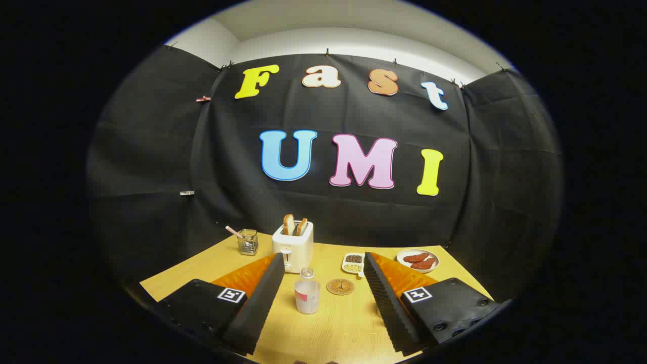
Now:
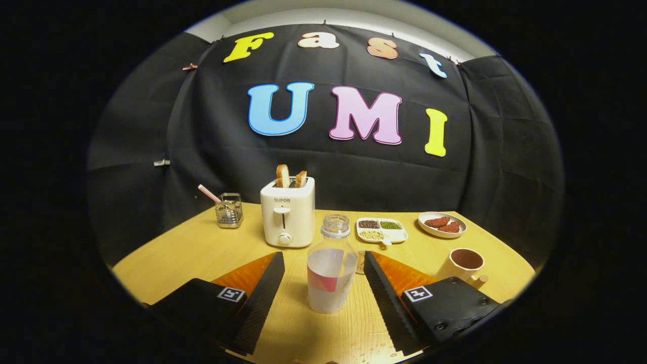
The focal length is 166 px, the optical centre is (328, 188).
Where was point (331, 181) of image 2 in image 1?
[331, 220]
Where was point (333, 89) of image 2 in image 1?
[334, 137]
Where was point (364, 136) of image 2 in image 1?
[360, 183]
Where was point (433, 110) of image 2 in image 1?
[429, 150]
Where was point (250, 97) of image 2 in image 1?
[262, 142]
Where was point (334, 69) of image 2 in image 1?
[335, 113]
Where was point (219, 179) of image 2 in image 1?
[238, 212]
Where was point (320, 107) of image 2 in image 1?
[322, 155]
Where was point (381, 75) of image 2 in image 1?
[379, 117]
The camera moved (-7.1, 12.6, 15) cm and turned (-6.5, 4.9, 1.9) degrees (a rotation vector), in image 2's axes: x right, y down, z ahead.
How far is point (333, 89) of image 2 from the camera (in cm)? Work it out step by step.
Match in image 1: (334, 137)
Lens distortion: too large to triangulate
Depth ~ 62.3 cm
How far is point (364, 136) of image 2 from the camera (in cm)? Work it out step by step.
Match in image 1: (360, 183)
Lens distortion: too large to triangulate
Depth ~ 68.2 cm
